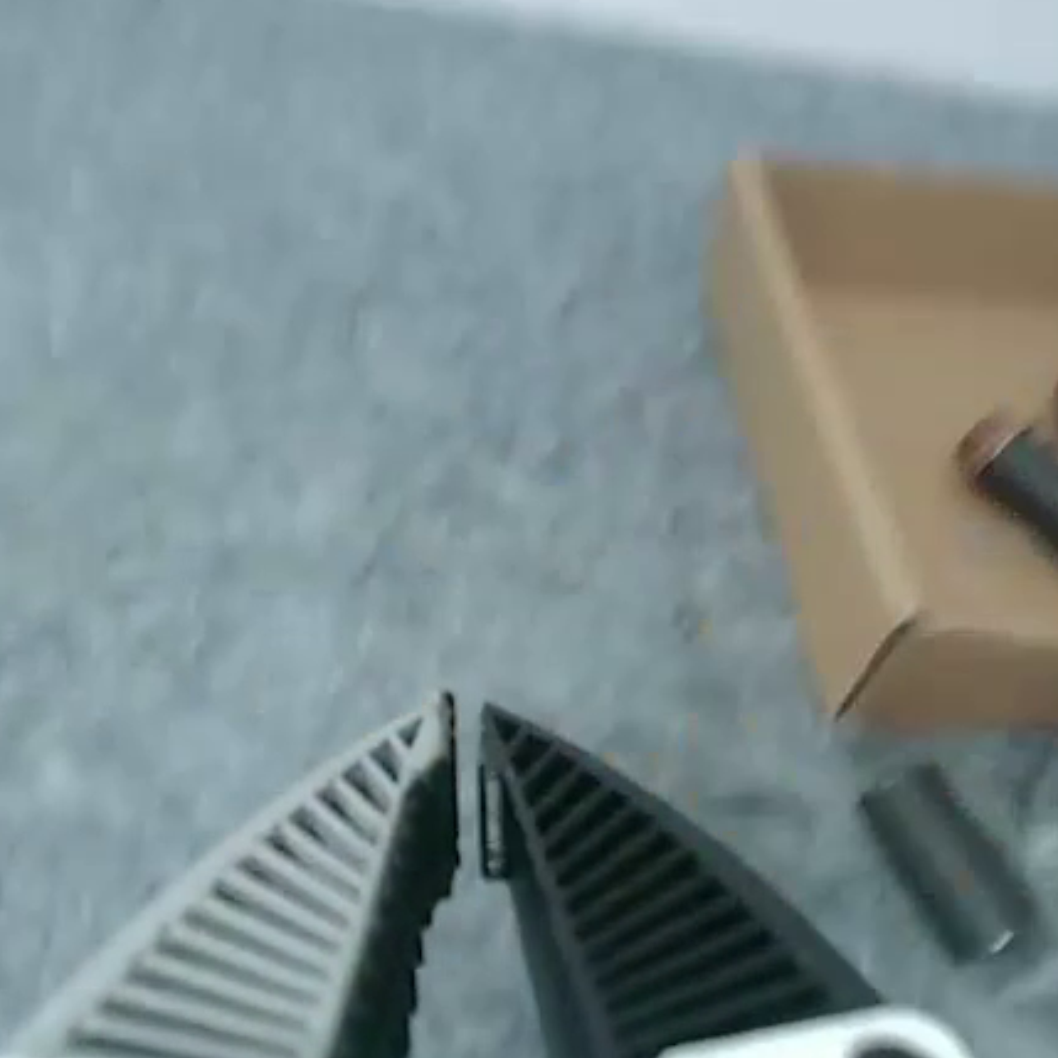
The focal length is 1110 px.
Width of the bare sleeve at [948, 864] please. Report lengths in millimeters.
19 millimeters.

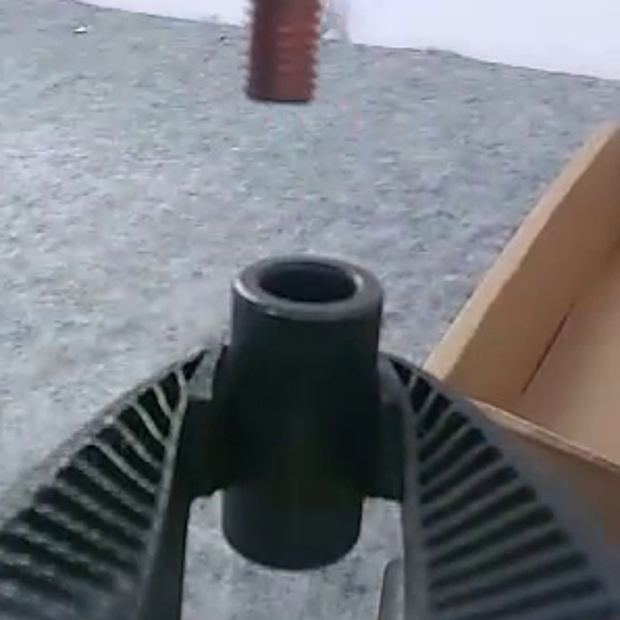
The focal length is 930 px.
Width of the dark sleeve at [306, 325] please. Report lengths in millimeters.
20 millimeters.

